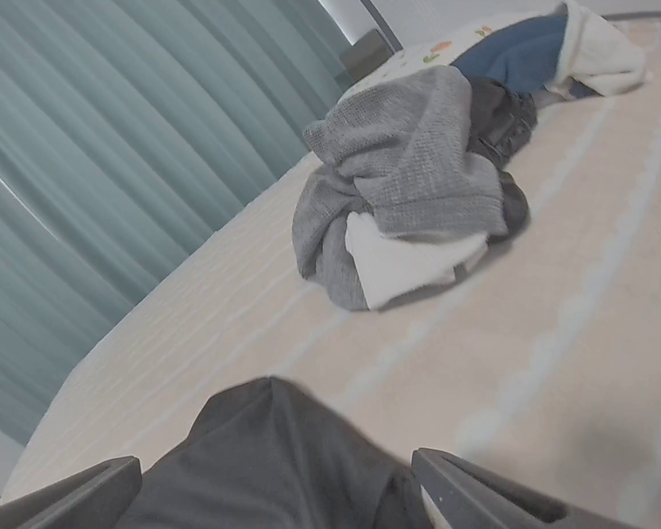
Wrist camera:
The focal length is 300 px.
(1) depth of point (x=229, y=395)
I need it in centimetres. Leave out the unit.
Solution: 22
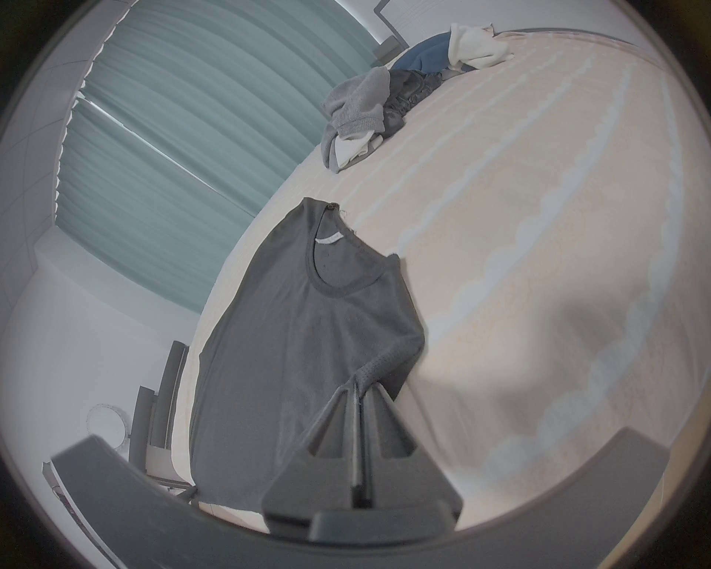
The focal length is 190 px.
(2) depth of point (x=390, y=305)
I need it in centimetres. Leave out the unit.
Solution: 13
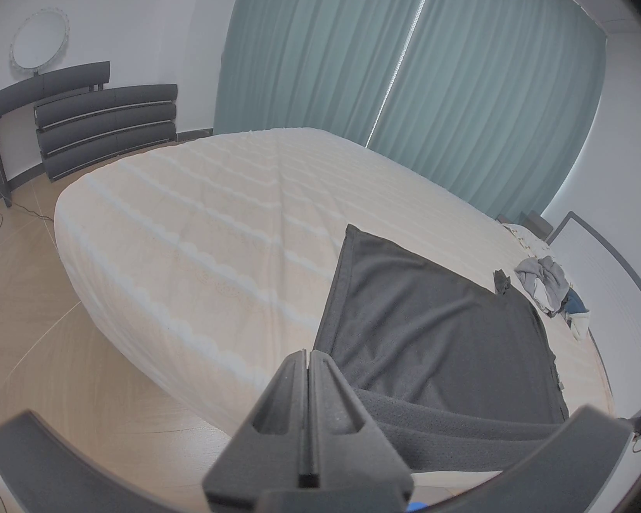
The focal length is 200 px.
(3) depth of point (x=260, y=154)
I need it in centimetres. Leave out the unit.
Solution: 50
